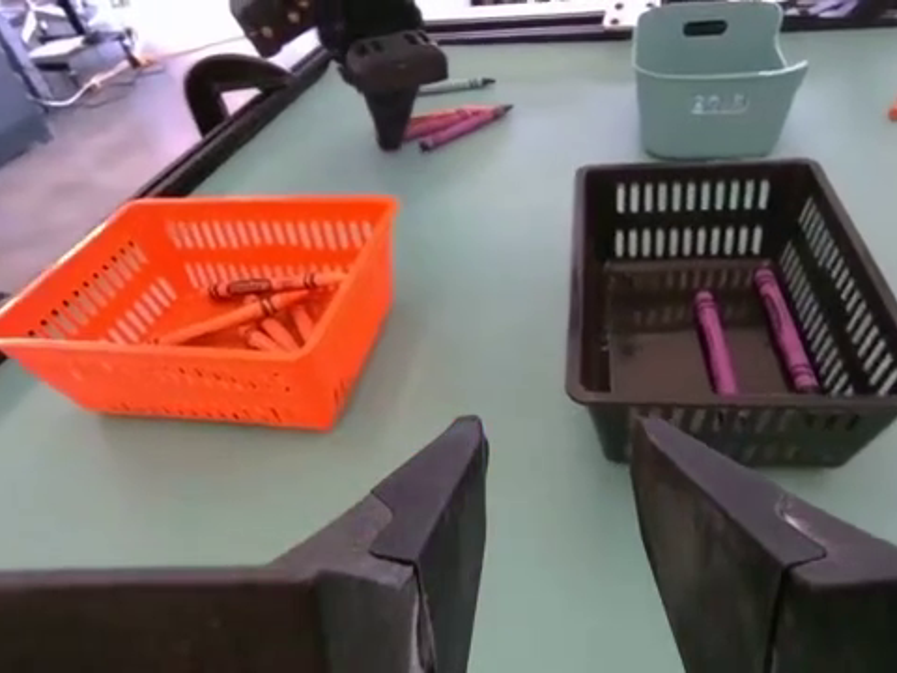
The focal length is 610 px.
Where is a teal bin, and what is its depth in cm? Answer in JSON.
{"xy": [744, 86], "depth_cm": 36.0}
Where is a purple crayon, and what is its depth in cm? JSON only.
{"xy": [802, 374], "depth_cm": 24.8}
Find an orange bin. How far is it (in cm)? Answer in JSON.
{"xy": [120, 292], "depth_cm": 30.6}
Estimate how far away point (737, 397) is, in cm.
18.9
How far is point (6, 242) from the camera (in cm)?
221.7
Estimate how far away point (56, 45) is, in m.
3.384
